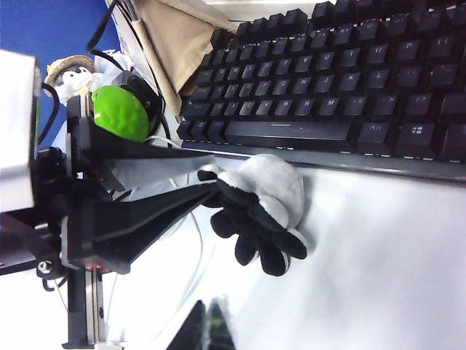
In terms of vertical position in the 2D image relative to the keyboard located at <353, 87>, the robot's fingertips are further down.
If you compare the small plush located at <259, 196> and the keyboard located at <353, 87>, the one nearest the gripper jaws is the small plush.
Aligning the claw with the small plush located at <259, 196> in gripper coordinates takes 2.1 cm right and 4.1 cm down.
